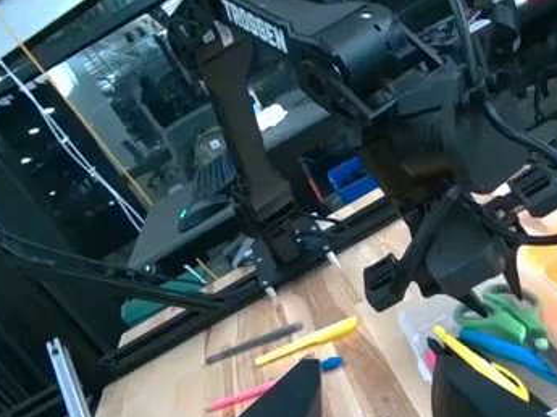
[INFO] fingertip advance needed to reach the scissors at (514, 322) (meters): 0.31
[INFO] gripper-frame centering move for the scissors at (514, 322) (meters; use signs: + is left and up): (-0.15, -0.13)
